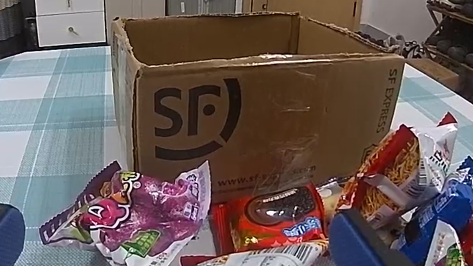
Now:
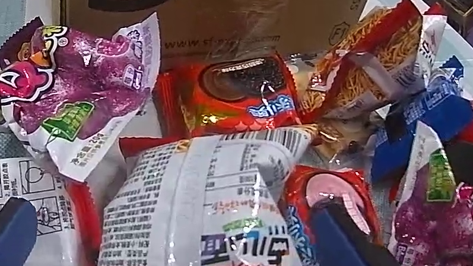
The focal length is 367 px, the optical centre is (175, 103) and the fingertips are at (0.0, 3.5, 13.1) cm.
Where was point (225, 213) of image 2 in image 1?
out of view
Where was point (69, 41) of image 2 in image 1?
[141, 184]
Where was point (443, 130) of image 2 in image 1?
[455, 227]
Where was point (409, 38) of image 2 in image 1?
[410, 156]
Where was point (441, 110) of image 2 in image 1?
[446, 212]
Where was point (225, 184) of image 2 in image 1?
out of view
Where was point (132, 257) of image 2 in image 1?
out of view
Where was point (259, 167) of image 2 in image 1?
out of view
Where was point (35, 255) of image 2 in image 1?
out of view
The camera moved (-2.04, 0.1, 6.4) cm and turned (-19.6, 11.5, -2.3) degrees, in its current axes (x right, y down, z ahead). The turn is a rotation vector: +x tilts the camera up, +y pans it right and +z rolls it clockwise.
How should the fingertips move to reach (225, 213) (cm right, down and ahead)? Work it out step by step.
Same point in image 1: out of view, so can't triangulate
Depth ≈ 11.7 cm
Right of the camera ≈ 1.6 cm
Down from the camera ≈ 3.7 cm
Offset = (right, down, depth) - fingertips = (1.6, 3.7, 11.7) - (0.0, 3.5, 13.1) = (1.6, 0.2, -1.4) cm
Between the fingers? yes
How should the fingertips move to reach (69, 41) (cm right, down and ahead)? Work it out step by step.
Same point in image 1: (141, 184)
Lens distortion: too large to triangulate
Depth ≈ 18.3 cm
Right of the camera ≈ -5.5 cm
Down from the camera ≈ -3.2 cm
Offset = (right, down, depth) - fingertips = (-5.5, -3.2, 18.3) - (0.0, 3.5, 13.1) = (-5.5, -6.7, 5.2) cm
Between the fingers? no
